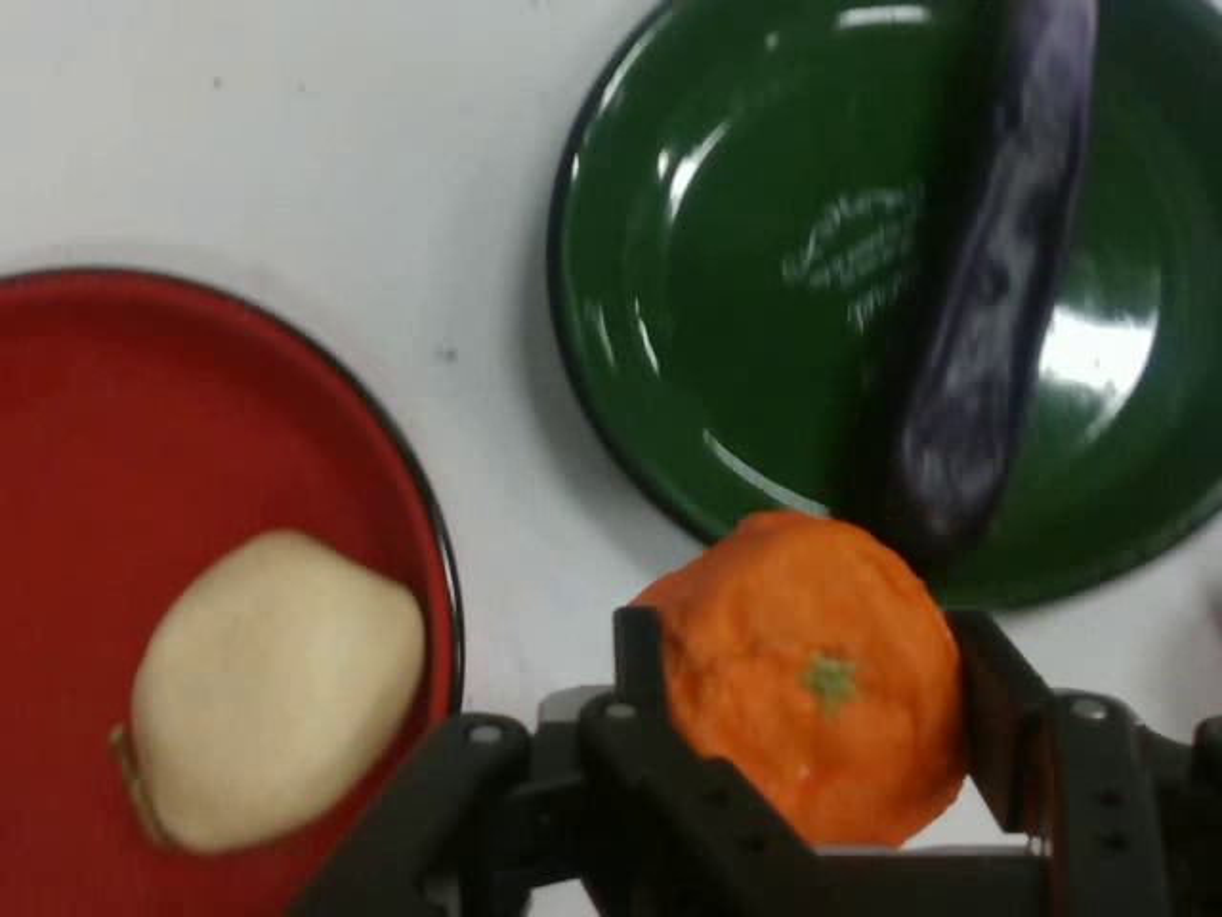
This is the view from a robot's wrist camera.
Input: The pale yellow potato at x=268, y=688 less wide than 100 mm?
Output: Yes
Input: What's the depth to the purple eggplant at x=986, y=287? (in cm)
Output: Close to 32 cm.
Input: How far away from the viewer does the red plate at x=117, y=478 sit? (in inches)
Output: Close to 15 in.
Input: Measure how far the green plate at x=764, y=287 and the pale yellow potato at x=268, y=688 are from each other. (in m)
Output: About 0.19 m apart.
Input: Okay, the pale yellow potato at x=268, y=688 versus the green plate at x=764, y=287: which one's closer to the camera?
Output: It's the pale yellow potato.
